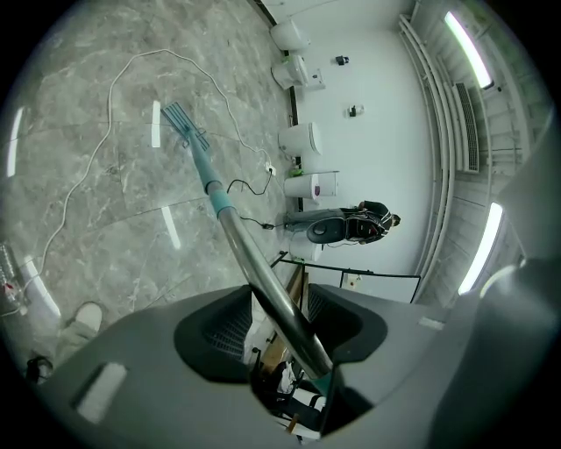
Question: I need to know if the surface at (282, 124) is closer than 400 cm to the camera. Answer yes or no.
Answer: yes

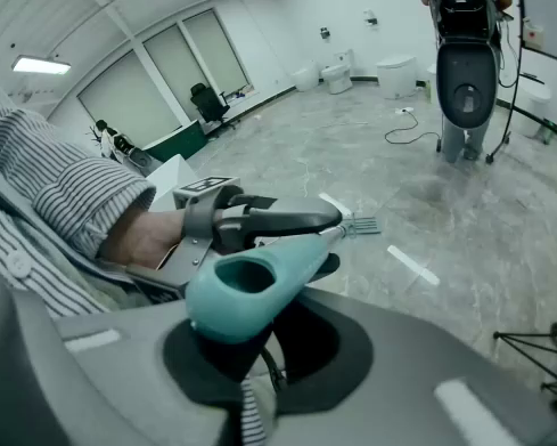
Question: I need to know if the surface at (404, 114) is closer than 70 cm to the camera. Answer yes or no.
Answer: no

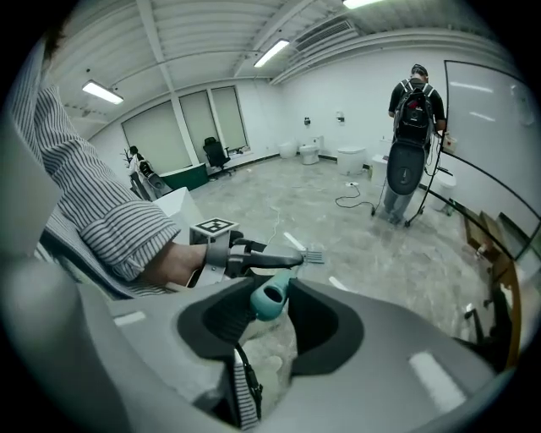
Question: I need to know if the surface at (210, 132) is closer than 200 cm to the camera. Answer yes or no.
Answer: no

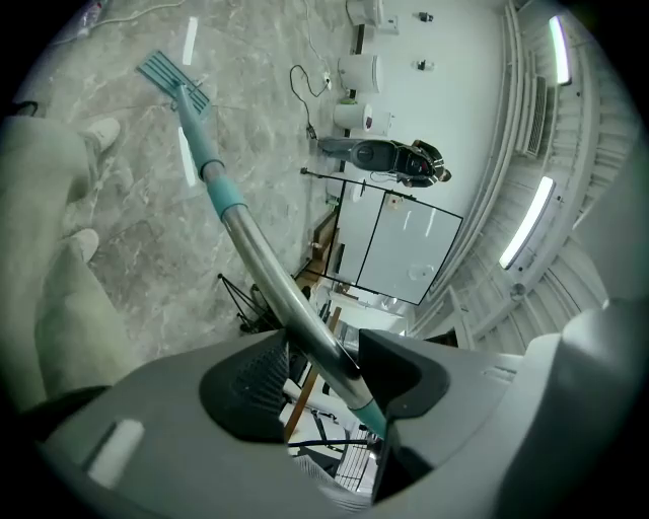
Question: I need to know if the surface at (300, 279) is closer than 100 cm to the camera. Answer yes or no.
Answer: no

